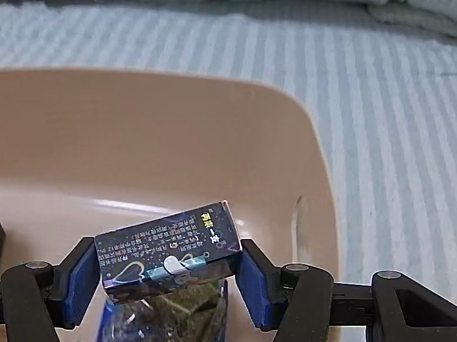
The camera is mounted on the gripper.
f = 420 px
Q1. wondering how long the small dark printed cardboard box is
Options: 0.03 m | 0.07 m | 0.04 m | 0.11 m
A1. 0.04 m

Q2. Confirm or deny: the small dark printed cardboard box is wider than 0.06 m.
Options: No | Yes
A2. No

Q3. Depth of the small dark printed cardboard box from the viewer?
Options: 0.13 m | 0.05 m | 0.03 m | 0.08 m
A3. 0.13 m

